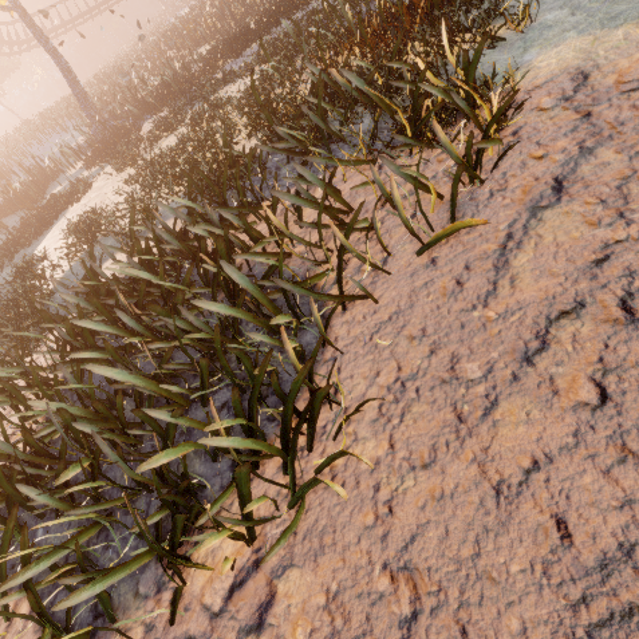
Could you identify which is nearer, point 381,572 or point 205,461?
point 381,572

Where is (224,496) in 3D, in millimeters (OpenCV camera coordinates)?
(-579, 1080, 2628)

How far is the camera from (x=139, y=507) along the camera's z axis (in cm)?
330

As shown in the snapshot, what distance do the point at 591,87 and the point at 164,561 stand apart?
5.15 meters

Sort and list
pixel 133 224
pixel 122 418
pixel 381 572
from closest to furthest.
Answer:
pixel 381 572 → pixel 122 418 → pixel 133 224

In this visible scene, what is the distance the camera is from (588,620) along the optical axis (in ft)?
5.09

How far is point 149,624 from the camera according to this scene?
258 cm

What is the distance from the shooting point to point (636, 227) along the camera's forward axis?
2630 millimetres

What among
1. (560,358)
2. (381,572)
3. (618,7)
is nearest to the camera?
(381,572)

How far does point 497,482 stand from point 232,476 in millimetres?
1667

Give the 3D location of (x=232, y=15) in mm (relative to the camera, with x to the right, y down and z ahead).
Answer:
(-4552, -15959, 22628)

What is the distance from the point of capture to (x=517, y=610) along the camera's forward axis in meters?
1.68

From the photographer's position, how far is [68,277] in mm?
8821

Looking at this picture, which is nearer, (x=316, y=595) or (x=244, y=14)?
(x=316, y=595)

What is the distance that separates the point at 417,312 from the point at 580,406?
1215mm

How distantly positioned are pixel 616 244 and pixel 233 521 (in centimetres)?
282

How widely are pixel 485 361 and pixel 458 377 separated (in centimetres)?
18

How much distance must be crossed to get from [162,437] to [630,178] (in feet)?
12.7

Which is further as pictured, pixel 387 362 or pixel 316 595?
pixel 387 362

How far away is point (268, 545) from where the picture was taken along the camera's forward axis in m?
2.47

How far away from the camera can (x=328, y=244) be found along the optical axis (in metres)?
4.28

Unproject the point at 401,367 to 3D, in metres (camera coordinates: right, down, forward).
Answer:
(0.53, 0.31, 2.77)

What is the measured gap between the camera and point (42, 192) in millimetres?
17022
